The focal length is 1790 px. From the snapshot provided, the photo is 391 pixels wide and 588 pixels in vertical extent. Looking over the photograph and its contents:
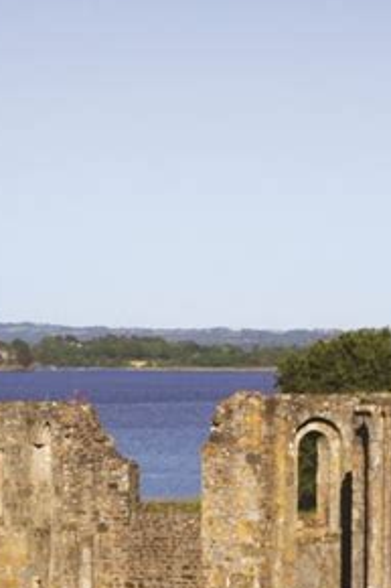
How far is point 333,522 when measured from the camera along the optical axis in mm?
38701

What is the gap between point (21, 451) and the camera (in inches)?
1574

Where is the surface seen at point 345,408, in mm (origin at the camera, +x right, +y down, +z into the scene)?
(3168, 2419, 37651)

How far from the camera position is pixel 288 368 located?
67745mm

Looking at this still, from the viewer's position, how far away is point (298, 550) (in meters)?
38.3

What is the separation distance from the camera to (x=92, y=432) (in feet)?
127

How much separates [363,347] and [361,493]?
30366 mm

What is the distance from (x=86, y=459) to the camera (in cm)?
3874

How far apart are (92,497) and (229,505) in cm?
315

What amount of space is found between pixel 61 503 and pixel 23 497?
127 cm

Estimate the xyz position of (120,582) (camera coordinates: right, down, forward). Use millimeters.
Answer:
(-1627, 6249, 38500)

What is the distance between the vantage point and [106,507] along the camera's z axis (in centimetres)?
3863

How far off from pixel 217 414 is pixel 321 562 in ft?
14.1

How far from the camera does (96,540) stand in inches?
1519

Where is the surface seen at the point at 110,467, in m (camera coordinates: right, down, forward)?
(-1.84, 3.75, 38.59)

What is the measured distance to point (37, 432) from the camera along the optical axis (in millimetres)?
39778

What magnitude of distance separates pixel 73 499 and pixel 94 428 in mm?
1603
